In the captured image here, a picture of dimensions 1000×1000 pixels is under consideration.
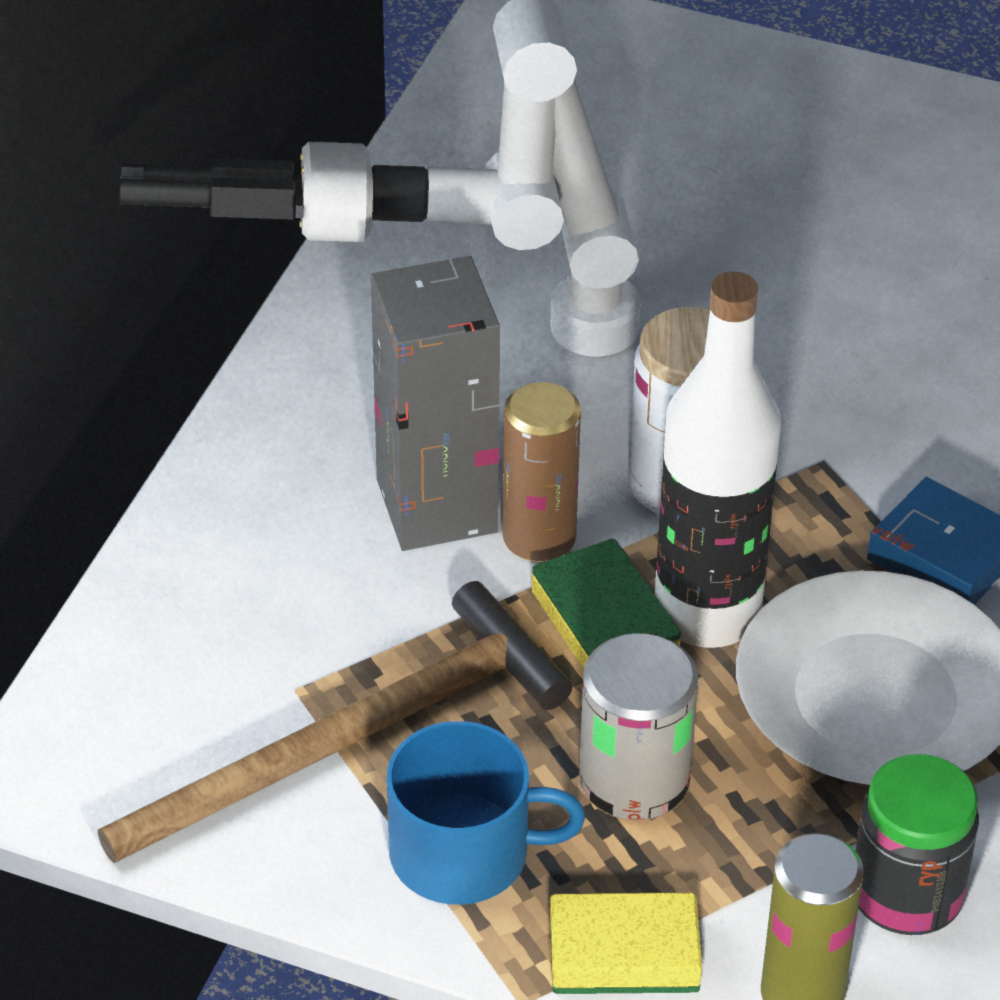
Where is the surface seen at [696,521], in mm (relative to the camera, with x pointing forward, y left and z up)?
(2022, -131, -14)

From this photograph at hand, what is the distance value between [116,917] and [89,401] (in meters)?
0.594

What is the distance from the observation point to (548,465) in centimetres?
209.1

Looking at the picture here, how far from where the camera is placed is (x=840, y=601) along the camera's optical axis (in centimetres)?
211.8

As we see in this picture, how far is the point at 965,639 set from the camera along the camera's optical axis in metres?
2.095

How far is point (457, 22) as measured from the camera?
2614mm

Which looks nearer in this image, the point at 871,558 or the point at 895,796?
the point at 895,796

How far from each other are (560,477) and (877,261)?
1.403 ft

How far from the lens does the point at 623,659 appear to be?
76.83 inches

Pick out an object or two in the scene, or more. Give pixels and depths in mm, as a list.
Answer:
- box (940,540): 2141 mm

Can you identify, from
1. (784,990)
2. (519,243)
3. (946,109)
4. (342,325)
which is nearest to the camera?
(784,990)

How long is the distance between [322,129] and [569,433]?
0.717 meters

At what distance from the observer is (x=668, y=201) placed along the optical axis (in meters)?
2.447

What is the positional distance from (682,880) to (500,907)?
0.395ft

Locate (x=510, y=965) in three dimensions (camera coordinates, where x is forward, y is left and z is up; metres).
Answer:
(1.916, -0.007, -0.295)

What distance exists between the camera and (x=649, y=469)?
2164 mm

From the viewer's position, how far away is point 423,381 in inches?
81.00

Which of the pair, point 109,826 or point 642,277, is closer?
point 109,826
